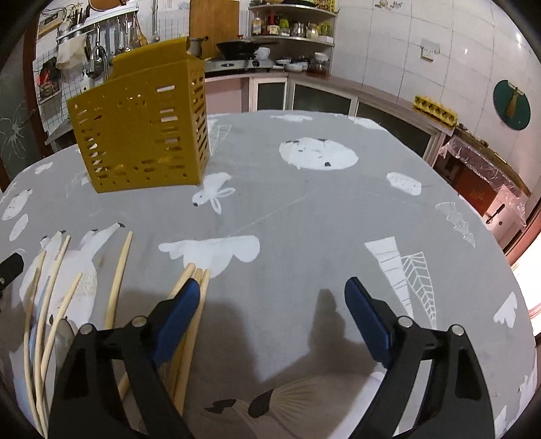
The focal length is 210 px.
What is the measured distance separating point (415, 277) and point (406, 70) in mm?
1673

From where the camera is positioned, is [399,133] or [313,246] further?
[399,133]

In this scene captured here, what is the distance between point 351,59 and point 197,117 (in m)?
1.805

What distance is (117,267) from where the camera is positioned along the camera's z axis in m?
0.130

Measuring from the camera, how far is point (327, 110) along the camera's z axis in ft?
3.784

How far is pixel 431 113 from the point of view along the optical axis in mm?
835

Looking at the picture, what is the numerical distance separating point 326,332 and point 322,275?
0.043 meters

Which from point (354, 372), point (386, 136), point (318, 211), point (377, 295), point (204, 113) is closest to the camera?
point (354, 372)

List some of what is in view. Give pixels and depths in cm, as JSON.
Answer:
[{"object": "caddy", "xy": [142, 118], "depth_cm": 15.2}]

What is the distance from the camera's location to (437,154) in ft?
2.431

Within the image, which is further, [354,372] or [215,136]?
[215,136]

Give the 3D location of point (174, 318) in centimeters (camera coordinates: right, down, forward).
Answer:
(-4.2, 4.2, 7.7)

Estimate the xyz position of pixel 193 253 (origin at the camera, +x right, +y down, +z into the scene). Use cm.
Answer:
(-6.0, 2.4, 15.0)

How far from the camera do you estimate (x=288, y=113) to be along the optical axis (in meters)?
0.375

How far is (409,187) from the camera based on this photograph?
0.234 metres

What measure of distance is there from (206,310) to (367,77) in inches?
73.07

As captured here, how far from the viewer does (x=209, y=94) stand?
100.6cm

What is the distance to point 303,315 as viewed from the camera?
12.2 cm
